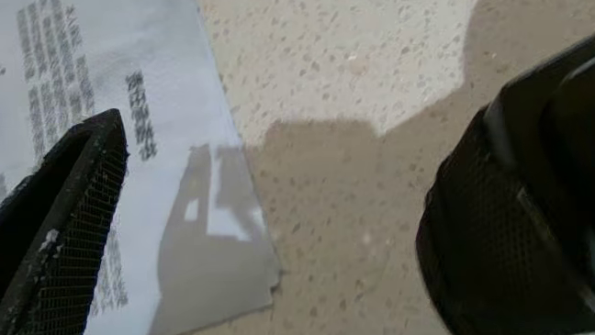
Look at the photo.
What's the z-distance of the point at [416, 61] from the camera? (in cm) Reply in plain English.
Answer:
The camera sees the point at [416, 61] at a depth of 26.8 cm.
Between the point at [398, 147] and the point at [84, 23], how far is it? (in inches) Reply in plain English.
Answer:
In the real scene, the point at [84, 23] and the point at [398, 147] are separated by 7.0 in, point to point.
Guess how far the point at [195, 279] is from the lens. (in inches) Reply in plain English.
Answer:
The point at [195, 279] appears at a camera distance of 10.3 in.
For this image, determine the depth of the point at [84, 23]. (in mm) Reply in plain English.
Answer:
The depth of the point at [84, 23] is 310 mm.
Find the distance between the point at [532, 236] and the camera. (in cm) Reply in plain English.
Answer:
In this image, the depth of the point at [532, 236] is roughly 7.5 cm.
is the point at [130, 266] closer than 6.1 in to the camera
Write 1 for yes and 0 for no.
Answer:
0
